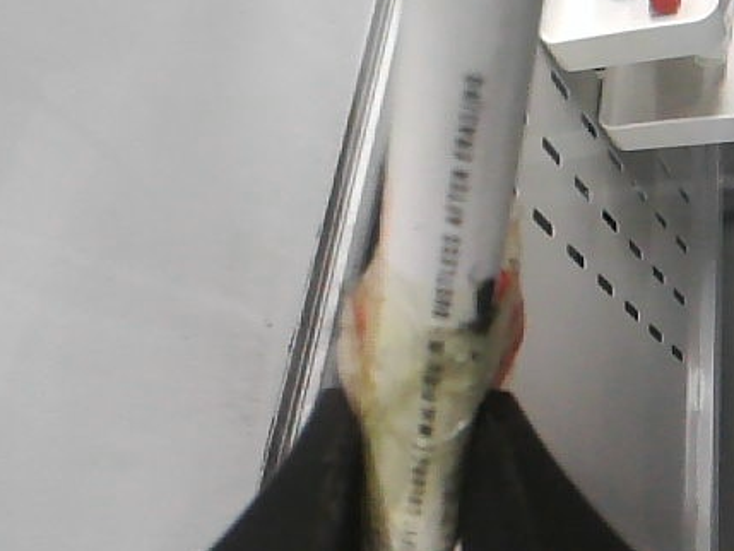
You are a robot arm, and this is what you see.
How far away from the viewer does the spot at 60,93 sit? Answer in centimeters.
18.7 centimeters.
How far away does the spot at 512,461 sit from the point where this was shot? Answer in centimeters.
9.3 centimeters.
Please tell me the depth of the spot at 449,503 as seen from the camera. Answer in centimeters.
10.8 centimeters.
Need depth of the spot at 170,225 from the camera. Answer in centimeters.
21.0 centimeters.
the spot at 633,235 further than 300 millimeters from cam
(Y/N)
Y.
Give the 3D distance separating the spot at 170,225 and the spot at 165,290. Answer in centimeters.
1.6 centimeters.
